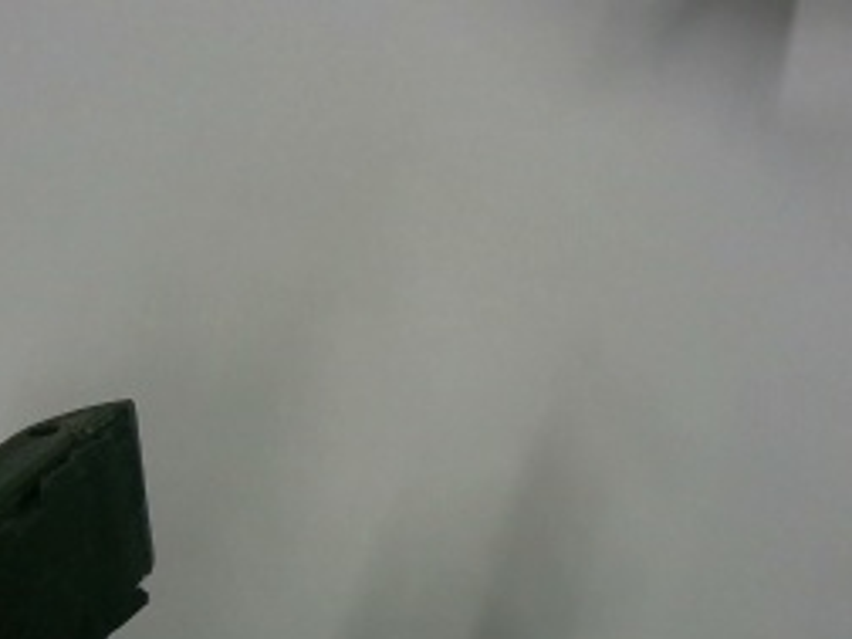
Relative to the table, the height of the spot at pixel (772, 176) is zero centimetres.
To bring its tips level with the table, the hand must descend six centimetres.
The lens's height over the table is sixteen centimetres.
